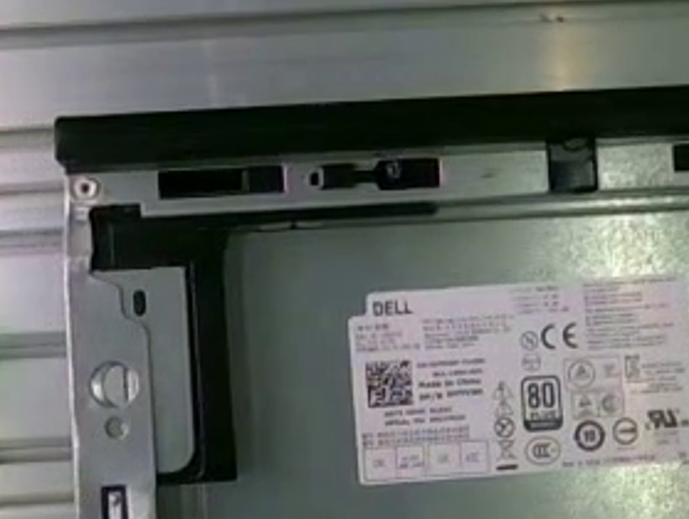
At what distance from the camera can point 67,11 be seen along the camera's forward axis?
0.373 meters

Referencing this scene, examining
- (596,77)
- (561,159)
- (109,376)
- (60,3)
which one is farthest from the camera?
(596,77)

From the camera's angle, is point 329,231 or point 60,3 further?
point 60,3

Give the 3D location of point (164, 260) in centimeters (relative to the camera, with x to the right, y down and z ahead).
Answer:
(-3.8, 0.0, 20.4)

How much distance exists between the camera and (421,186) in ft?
0.706

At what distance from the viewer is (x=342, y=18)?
1.276ft

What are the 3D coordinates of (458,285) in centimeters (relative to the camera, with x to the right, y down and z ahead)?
(2.5, 0.6, 22.5)

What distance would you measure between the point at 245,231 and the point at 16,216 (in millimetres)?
181

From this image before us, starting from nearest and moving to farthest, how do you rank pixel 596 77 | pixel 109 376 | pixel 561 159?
pixel 109 376, pixel 561 159, pixel 596 77

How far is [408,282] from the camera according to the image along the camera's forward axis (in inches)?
8.79

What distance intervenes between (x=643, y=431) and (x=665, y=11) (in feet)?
0.763

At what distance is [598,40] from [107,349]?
0.897 feet

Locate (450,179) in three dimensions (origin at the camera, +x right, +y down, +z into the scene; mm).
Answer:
(22, -17, 216)

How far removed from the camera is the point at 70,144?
200 mm

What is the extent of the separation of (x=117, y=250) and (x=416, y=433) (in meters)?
0.078

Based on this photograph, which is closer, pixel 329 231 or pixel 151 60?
pixel 329 231

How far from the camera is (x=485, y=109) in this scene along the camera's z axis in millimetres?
217

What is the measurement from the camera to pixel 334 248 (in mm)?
221

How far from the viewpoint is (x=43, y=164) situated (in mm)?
368

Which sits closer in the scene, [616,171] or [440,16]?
[616,171]

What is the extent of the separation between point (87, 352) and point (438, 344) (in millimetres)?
78

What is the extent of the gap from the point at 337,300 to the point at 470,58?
7.96 inches

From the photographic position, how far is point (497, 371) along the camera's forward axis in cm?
22.6
